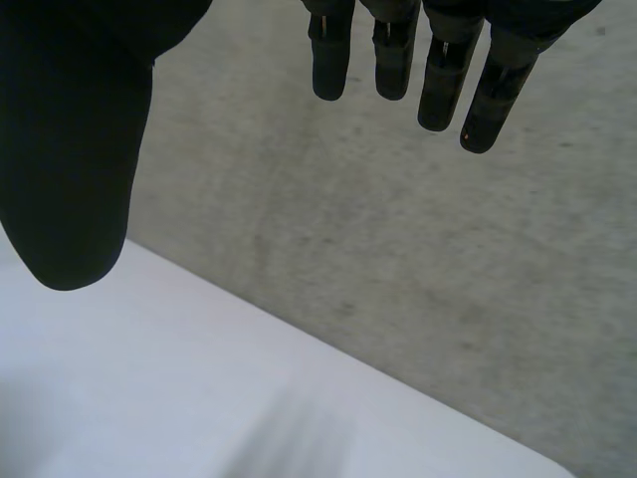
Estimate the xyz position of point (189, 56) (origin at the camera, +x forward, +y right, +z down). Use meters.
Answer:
(0.686, -0.221, -0.316)

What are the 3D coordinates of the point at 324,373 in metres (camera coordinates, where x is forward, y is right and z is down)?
(0.610, 0.015, 0.215)

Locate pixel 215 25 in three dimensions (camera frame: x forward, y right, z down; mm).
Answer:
(665, -170, -359)

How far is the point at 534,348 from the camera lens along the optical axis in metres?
0.608

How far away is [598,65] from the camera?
536 mm

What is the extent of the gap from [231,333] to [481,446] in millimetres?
419

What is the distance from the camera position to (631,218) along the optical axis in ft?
1.801

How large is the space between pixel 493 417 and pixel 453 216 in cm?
34.0

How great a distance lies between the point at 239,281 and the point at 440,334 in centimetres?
36.3

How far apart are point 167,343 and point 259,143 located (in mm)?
354

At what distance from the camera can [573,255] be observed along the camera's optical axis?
57.5 cm

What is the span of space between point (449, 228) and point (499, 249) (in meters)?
0.080

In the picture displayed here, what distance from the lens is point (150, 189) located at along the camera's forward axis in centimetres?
74.5

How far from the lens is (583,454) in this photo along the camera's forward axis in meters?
0.611

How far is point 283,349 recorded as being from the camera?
0.628 meters

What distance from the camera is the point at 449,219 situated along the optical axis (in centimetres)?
61.6

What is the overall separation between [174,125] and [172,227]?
188 mm

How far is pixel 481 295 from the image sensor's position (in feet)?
2.027
